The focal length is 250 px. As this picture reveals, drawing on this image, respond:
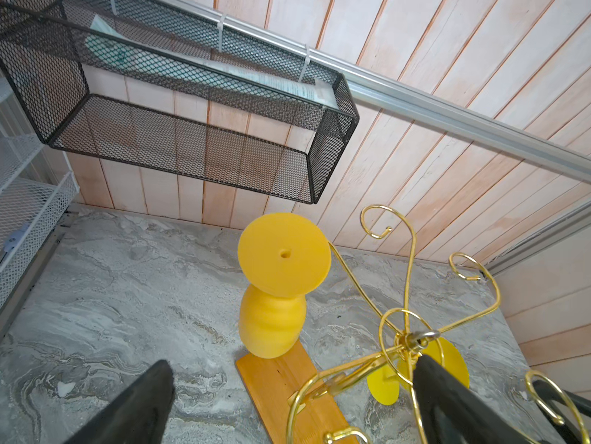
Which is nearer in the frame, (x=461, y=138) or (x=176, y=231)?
(x=461, y=138)

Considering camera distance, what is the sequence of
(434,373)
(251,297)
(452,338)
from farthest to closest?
(452,338) > (251,297) > (434,373)

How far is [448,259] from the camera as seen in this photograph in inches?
29.81

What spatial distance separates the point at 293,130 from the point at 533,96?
403 mm

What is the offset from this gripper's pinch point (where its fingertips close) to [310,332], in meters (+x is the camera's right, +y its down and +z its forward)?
(0.032, 0.160, 0.414)

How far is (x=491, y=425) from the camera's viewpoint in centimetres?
6.1

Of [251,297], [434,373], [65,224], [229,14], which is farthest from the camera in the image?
[65,224]

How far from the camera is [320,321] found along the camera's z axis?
0.528 m

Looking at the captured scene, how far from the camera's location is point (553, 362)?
637 millimetres

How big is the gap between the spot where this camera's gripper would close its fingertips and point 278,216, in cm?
13.8

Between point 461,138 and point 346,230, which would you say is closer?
point 461,138

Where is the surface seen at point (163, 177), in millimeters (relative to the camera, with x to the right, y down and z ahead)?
(-255, -80, 480)

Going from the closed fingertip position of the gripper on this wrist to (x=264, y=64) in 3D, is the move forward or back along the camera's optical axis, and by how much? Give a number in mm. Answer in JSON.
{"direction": "forward", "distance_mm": 223}

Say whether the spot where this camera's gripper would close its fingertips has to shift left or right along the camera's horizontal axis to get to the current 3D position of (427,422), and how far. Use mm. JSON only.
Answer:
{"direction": "right", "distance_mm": 46}

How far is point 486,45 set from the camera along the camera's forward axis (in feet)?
1.208

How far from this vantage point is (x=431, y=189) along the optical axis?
1.871 feet

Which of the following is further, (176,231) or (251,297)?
(176,231)

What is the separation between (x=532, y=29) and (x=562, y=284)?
2.009 feet

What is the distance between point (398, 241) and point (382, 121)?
14.14 inches

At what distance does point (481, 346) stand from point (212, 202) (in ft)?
2.426

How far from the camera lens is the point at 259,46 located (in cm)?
30.4

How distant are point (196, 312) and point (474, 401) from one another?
471 mm

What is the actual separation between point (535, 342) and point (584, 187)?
39.4 cm

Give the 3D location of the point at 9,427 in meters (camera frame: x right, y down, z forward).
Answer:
(-0.366, 0.247, 0.308)

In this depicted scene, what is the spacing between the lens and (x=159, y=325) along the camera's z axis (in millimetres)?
429

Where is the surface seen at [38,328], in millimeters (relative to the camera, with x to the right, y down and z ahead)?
(-396, 152, 375)

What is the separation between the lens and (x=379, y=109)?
42.9 cm
